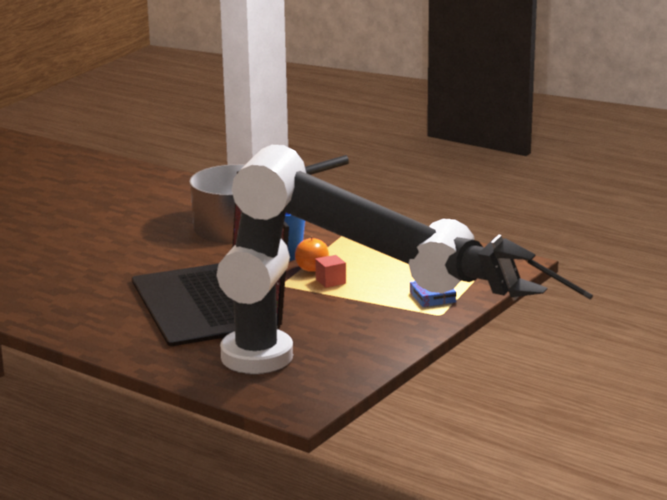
The range from the camera to the pencil near 560,278 is 2.49 m.
The camera sees the spot at pixel 334,262 at a depth of 3.04 m.
The straight-line distance between the pencil near 560,278 and the block near 330,271 is 0.67 m.
In this image, the depth of the spot at pixel 138,169 is roughly 3.73 m.
The block near 330,271 has a depth from the camera of 3.03 m.
Of the two, the spot at pixel 246,192 and the spot at pixel 179,277, the farther is the spot at pixel 179,277.
